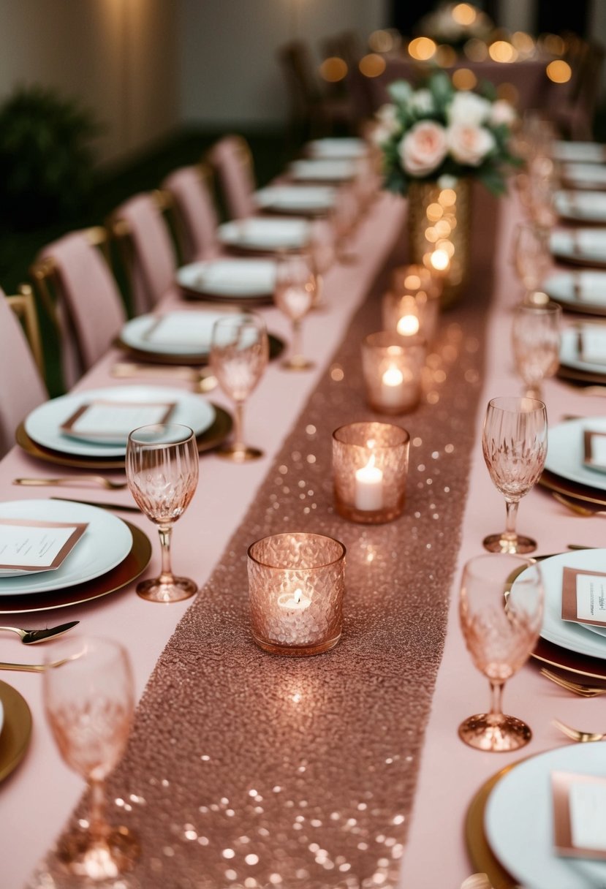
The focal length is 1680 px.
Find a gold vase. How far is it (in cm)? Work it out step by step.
Position in the image: (441, 231)
Edge pixels: (435, 180), (450, 305)
Size in pixels = √((450 − 435)² + (305 − 180)²) = 126 px
True size ≈ 21.7 cm
Depth = focal length × true size ÷ size in pixels = 1680 × 21.7 ÷ 126 = 289.3 cm
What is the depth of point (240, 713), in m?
1.601
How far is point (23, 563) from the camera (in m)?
1.790
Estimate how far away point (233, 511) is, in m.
2.005
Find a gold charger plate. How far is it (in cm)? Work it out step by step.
Position in the image: (118, 463)
Edge pixels: (25, 452), (230, 431)
Size in pixels = √((230 − 25)² + (452 − 431)²) = 206 px
True size ≈ 26.3 cm
Depth = focal length × true size ÷ size in pixels = 1680 × 26.3 ÷ 206 = 214.5 cm
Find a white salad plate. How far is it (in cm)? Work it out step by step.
Position in the image: (137, 395)
Edge pixels: (25, 428), (211, 406)
Size in pixels = √((211 − 25)² + (428 − 406)²) = 187 px
True size ≈ 25.1 cm
Depth = focal length × true size ÷ size in pixels = 1680 × 25.1 ÷ 187 = 225.5 cm
